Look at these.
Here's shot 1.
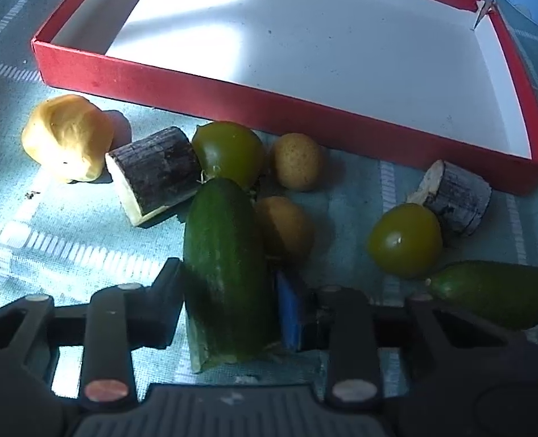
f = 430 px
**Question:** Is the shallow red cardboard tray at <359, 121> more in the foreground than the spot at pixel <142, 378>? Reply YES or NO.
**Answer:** NO

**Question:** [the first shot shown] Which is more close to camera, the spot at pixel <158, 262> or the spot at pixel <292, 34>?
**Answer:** the spot at pixel <158, 262>

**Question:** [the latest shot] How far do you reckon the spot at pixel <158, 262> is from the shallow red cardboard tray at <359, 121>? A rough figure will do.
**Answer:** 118 mm

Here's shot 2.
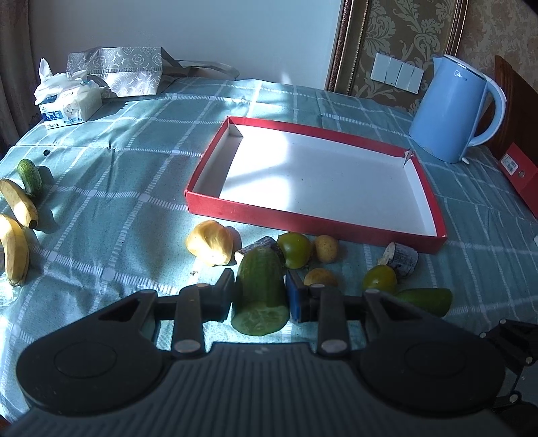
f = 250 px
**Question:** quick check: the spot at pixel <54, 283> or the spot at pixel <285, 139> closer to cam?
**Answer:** the spot at pixel <54, 283>

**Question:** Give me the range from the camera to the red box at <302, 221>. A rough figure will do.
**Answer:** 253 mm

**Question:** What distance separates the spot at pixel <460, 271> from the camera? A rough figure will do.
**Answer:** 250 mm

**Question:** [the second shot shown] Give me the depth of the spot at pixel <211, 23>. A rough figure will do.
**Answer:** 589 mm

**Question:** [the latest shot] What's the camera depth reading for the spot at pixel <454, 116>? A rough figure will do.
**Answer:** 386 mm

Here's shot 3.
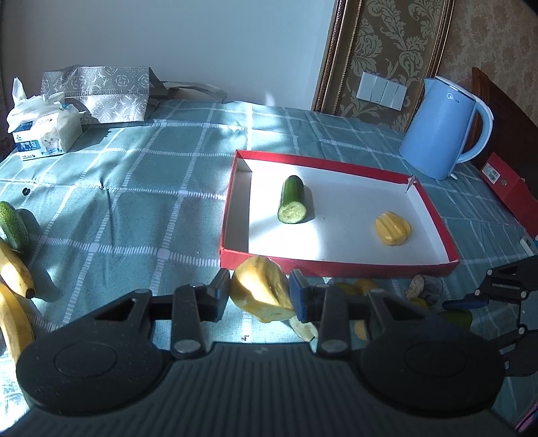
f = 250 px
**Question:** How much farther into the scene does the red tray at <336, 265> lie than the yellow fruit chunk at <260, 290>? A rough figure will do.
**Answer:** 108 mm

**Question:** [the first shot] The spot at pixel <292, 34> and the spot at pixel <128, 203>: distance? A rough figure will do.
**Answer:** 174 mm

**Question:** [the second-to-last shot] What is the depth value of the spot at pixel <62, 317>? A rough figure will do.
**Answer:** 170 mm

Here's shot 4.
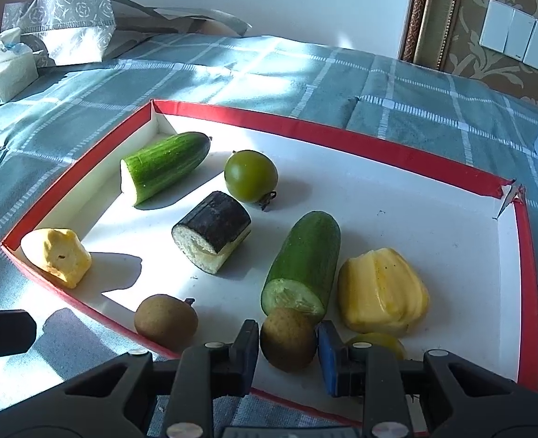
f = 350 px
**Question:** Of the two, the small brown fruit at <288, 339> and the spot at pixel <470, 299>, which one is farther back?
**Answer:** the spot at pixel <470, 299>

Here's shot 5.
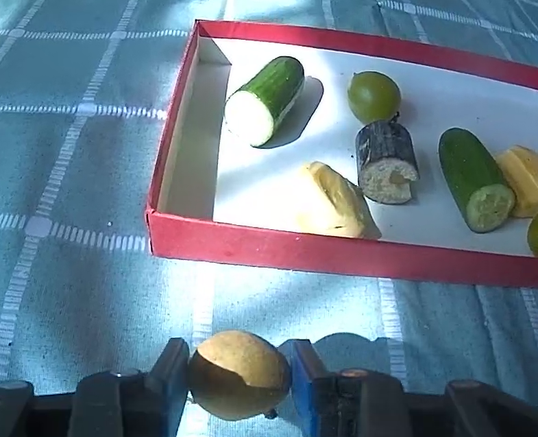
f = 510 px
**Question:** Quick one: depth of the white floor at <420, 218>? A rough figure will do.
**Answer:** 285 mm

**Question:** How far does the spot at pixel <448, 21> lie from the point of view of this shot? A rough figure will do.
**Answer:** 474 mm

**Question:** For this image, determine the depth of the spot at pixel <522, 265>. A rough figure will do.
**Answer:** 240 mm

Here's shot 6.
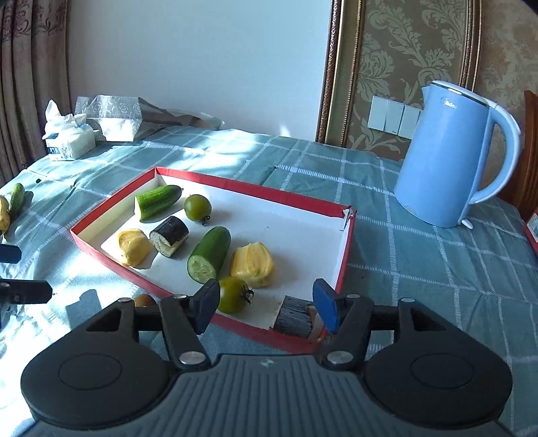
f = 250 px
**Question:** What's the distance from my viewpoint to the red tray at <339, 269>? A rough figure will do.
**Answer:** 247 mm

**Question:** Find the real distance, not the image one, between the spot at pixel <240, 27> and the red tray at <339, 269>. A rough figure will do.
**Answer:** 709 mm

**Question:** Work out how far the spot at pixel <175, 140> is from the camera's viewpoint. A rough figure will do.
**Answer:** 574 mm

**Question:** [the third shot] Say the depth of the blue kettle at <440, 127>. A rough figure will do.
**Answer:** 434 mm

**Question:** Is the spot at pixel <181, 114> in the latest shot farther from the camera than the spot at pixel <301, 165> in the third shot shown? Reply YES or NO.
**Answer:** YES

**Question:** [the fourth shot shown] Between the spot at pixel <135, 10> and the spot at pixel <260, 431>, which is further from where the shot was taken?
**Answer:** the spot at pixel <135, 10>

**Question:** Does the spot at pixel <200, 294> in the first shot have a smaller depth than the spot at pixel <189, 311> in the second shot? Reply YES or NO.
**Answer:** NO

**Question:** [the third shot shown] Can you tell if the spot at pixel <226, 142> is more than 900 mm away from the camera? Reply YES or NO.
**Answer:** NO

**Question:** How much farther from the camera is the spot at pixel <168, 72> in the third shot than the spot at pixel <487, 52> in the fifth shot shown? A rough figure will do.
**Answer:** 198 mm

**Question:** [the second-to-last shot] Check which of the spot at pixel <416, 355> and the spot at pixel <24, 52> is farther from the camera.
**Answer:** the spot at pixel <24, 52>

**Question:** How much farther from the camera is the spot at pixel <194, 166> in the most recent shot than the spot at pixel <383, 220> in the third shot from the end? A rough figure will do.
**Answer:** 229 mm

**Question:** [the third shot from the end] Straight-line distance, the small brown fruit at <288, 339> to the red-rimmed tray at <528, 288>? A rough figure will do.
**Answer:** 148 mm

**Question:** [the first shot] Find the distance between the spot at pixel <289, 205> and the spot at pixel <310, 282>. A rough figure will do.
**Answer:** 37 mm

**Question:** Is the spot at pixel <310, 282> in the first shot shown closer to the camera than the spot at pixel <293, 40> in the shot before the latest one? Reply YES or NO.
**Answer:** YES

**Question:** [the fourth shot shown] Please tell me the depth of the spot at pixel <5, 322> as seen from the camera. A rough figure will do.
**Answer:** 102 mm

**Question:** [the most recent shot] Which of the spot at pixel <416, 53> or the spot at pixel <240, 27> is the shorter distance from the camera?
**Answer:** the spot at pixel <416, 53>

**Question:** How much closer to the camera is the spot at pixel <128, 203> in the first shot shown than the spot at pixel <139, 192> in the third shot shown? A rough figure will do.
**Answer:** 133 mm

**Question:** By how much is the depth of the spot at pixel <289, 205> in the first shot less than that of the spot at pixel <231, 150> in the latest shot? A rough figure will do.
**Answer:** 338 mm

